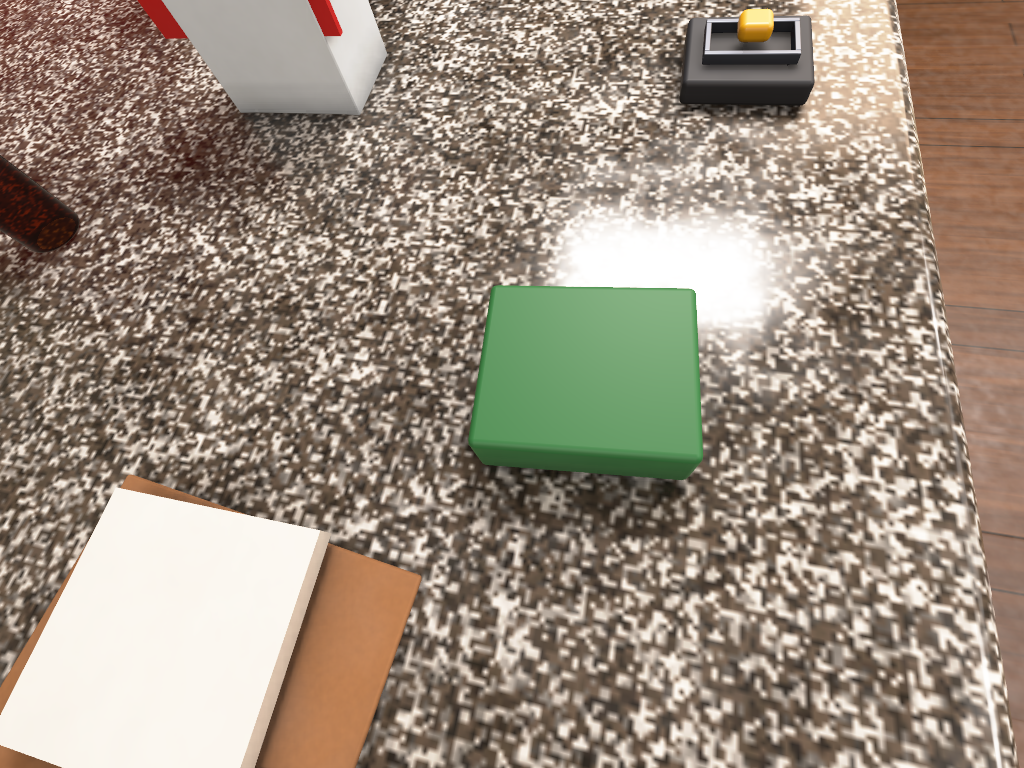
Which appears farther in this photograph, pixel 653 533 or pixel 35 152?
pixel 35 152

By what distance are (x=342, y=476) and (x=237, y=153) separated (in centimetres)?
39.0

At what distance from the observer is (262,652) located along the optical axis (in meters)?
0.285

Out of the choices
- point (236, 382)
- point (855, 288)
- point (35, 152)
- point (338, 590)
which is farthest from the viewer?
point (35, 152)

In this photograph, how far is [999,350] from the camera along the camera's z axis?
1457 mm

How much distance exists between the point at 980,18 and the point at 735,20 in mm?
2615

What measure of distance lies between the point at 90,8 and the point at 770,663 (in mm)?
1092

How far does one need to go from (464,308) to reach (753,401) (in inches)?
8.95

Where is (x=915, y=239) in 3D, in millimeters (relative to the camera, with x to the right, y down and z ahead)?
(306, -110, 370)

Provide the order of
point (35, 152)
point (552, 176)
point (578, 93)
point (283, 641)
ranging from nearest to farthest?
1. point (283, 641)
2. point (552, 176)
3. point (578, 93)
4. point (35, 152)

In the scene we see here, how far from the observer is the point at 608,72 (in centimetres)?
49.2

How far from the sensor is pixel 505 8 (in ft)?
1.832

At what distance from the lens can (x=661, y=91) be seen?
1.544 ft

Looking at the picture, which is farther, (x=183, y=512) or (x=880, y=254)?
(x=880, y=254)

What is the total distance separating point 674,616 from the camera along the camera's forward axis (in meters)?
0.290

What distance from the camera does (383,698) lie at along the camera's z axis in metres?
0.293

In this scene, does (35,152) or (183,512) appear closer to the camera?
(183,512)

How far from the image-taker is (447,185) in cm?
45.8

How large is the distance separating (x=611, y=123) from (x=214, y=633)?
20.09 inches

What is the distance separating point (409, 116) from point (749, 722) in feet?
1.871

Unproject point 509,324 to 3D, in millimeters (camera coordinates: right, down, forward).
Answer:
(-2, -40, 329)

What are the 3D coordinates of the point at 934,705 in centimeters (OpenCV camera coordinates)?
(22.4, 17.0, 25.8)

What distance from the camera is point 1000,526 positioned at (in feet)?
4.178
